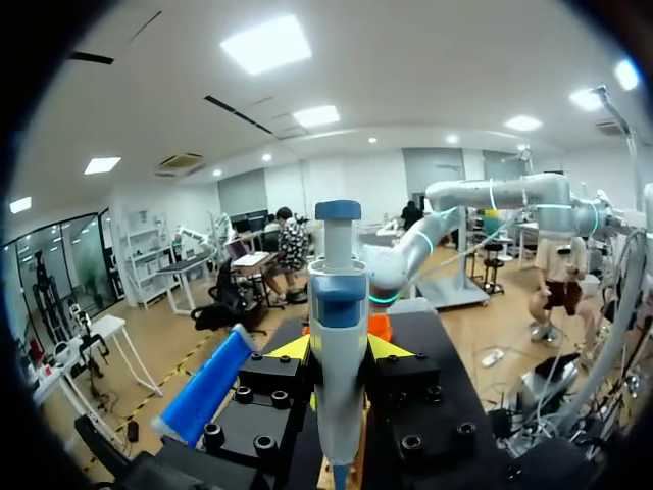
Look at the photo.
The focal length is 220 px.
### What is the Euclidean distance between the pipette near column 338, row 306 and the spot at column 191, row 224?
597.3 cm

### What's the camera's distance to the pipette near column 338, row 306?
7.7 cm

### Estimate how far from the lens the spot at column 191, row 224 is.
464.3 cm

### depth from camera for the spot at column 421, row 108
260.8 cm

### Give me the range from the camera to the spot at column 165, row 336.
203.8 cm

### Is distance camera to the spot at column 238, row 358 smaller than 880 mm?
yes

